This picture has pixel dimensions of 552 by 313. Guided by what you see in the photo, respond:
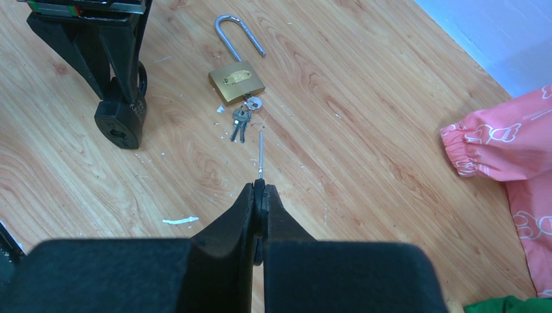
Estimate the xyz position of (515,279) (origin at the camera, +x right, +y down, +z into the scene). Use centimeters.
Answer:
(32.7, 16.7, 37.4)

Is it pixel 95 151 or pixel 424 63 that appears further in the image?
pixel 424 63

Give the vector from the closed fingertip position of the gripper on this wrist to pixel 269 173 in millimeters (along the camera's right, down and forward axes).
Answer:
(2, 2, 176)

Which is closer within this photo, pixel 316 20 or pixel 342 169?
pixel 342 169

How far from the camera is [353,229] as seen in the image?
0.330 meters

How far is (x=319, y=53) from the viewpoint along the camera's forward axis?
1.382 feet

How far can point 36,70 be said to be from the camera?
0.949 ft

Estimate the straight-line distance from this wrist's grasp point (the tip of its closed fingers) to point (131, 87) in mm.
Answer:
167

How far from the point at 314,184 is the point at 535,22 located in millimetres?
490

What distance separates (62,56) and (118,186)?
122 mm

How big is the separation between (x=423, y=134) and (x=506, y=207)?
16.6cm

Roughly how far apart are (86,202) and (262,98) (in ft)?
0.730

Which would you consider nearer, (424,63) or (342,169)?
(342,169)

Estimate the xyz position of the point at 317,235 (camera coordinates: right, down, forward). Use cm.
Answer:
(4.9, 9.0, 31.4)

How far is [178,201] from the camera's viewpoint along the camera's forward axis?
11.16 inches

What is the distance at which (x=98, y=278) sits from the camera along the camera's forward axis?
0.031 meters

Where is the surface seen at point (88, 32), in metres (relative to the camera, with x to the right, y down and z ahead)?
(-0.146, -0.096, 0.219)

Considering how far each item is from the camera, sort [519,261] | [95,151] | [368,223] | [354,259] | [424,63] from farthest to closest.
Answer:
[424,63] > [519,261] > [368,223] > [95,151] > [354,259]

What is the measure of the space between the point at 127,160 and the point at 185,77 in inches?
4.76

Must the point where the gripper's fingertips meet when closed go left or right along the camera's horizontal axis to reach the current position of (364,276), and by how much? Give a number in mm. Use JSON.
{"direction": "right", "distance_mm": 16}

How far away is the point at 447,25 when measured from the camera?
552mm

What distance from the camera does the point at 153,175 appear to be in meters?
0.286

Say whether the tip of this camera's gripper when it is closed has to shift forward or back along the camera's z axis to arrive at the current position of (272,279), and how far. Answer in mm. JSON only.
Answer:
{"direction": "back", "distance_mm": 118}

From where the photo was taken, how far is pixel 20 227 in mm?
238

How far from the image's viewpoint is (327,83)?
1.324 feet

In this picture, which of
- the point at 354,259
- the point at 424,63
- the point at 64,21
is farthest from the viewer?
the point at 424,63

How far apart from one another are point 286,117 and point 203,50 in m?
0.138
